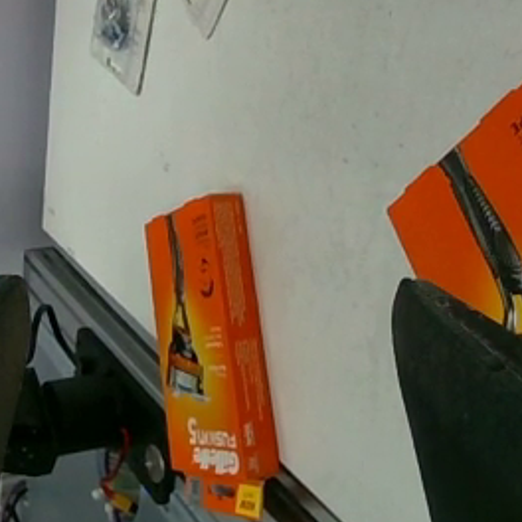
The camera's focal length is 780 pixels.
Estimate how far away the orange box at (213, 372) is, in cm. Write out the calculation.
Real size ≈ 19.7 cm
Edges: (189, 202), (233, 513)
Size in pixels = √((233 − 189)² + (513 − 202)²) = 314 px
Distance = focal length × real size ÷ size in pixels = 780 × 19.7 ÷ 314 = 48.9 cm
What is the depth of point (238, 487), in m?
0.479
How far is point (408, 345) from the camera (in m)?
0.135
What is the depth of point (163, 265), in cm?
55.0
